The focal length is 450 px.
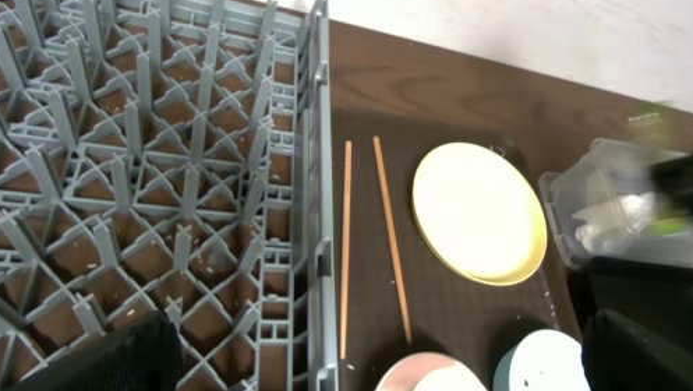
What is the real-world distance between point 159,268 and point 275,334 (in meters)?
0.12

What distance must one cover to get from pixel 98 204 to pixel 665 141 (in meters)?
0.87

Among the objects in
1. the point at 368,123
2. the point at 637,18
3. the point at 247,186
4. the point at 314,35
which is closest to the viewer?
the point at 247,186

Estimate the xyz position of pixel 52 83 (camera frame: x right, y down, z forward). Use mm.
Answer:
(-279, -107, 442)

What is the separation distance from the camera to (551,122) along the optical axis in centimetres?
68.7

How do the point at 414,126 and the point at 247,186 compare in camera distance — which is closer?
the point at 247,186

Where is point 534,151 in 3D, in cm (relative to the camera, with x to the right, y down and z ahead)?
(27.5, -6.4, 64.3)

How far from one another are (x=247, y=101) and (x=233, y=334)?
0.812 feet

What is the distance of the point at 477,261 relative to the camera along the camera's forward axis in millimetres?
516

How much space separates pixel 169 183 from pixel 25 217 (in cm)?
11.1

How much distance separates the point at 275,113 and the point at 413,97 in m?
0.20

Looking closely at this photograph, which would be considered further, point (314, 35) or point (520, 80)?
point (520, 80)

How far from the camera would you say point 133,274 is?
15.59 inches

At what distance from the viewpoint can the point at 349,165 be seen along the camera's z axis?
51.6 centimetres

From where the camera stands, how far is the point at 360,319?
0.44 meters

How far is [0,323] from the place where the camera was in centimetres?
33.8

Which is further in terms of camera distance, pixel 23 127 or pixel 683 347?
pixel 683 347

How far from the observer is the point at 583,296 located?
54.3 cm

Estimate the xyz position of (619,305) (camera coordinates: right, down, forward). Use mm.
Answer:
(348, 140, 559)

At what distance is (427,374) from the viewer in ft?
1.16

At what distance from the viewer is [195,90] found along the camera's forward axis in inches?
19.21

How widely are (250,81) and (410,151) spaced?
0.21 metres

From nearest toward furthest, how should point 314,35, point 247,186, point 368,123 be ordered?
point 247,186 → point 314,35 → point 368,123
